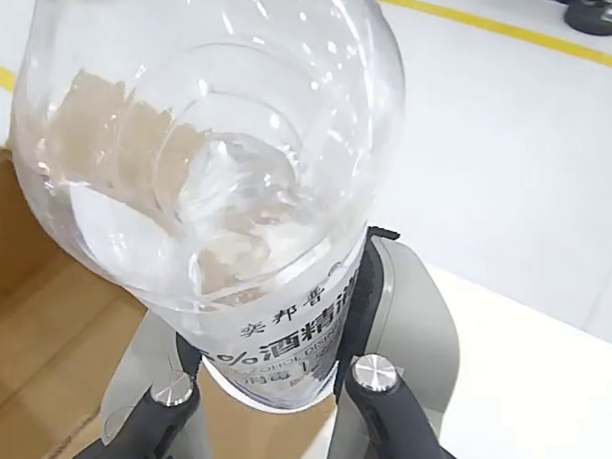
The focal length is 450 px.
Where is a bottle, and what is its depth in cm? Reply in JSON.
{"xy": [207, 109], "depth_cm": 6.0}
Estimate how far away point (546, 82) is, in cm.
165.6
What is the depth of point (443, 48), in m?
1.826
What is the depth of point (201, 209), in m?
0.063
